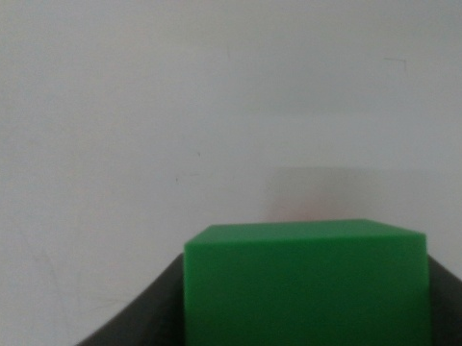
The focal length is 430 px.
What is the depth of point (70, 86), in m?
0.253
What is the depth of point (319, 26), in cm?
27.8
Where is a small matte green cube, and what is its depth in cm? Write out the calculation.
Location: (319, 284)
Edges: (185, 283), (427, 283)
Size in the image = 427 − 185 = 242 px
True size ≈ 5.4 cm
Depth = focal length × true size ÷ size in the image = 430 × 5.4 ÷ 242 = 9.6 cm
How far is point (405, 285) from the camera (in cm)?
10.4
